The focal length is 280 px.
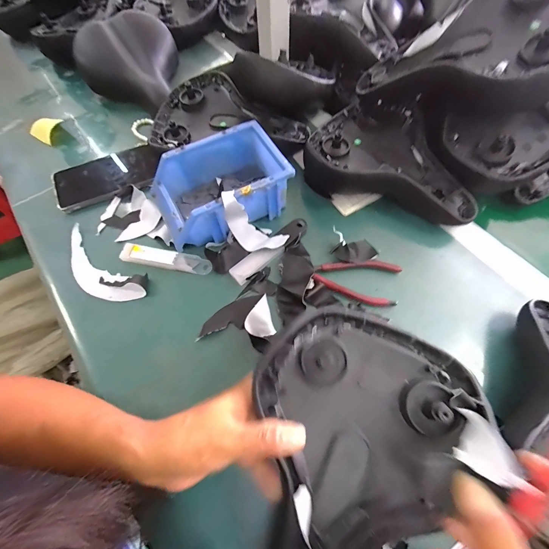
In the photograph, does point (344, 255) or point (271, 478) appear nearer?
point (271, 478)

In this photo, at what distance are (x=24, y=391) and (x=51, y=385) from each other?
2.3cm

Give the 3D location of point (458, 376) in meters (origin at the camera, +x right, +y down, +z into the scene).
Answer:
(0.152, 0.084, 0.231)

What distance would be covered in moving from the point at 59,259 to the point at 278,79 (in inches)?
16.50

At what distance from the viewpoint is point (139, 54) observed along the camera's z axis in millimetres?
675

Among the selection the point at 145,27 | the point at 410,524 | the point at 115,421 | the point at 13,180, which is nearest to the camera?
the point at 410,524

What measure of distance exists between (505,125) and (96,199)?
1.963 feet

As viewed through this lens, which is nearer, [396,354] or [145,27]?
[396,354]

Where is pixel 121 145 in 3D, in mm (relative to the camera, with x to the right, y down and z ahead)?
(-290, -246, 531)

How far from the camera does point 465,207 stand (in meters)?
0.374

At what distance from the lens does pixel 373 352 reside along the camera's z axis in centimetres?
24.9

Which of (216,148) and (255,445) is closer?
(255,445)

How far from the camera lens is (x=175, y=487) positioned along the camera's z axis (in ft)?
0.709

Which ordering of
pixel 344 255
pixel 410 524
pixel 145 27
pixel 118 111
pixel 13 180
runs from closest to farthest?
pixel 410 524
pixel 344 255
pixel 13 180
pixel 118 111
pixel 145 27

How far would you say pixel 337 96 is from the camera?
1.625 ft

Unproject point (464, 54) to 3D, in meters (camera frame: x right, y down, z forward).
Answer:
(0.233, -0.270, 0.344)

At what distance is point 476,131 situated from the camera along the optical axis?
381mm

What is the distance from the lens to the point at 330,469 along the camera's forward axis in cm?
22.1

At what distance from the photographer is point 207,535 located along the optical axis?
0.934 feet

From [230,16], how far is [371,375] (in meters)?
0.841

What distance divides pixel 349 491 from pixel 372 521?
22mm

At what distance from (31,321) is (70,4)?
2.730 feet

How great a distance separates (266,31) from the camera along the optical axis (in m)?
0.490
